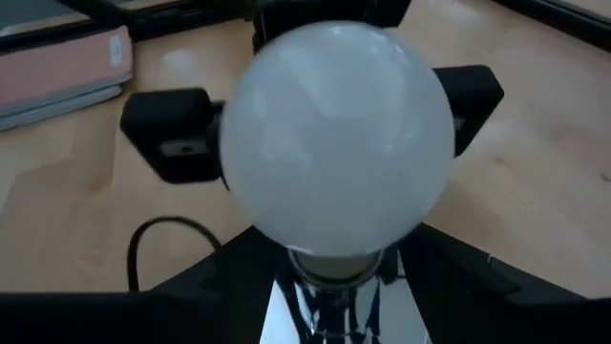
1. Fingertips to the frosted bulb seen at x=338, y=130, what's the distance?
5.4 centimeters
